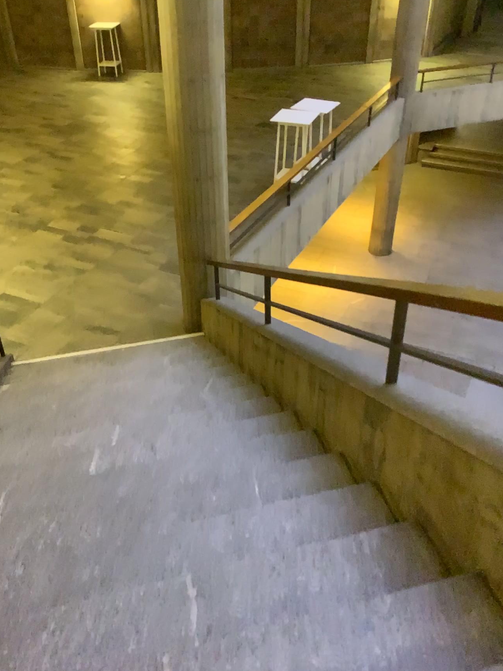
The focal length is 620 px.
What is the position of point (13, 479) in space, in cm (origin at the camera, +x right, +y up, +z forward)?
(-118, -71, 308)

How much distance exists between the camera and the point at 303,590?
1930mm

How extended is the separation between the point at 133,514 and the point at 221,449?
2.33ft

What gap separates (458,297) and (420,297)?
0.22 m

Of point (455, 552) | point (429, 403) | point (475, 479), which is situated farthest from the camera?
point (429, 403)

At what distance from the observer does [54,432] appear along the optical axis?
3.77 m

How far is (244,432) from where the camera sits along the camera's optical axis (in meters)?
3.38

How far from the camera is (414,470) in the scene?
7.00 ft

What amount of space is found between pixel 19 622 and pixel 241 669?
2.52ft

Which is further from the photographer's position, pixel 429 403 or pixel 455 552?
pixel 429 403

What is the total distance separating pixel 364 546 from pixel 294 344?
146cm

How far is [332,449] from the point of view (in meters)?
2.94

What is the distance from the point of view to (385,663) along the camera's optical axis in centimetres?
159

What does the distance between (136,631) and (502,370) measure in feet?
4.34

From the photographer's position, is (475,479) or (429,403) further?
(429,403)

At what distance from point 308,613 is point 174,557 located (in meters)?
0.58

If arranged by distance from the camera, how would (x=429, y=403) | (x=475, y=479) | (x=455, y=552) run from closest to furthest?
(x=475, y=479) → (x=455, y=552) → (x=429, y=403)

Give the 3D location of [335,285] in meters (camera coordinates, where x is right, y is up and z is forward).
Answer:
(0.35, 0.21, 2.59)

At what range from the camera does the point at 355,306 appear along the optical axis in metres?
2.75

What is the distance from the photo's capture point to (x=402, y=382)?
2382 millimetres

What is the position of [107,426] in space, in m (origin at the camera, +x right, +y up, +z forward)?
(-0.87, -0.55, 3.76)

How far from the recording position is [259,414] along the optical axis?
366cm
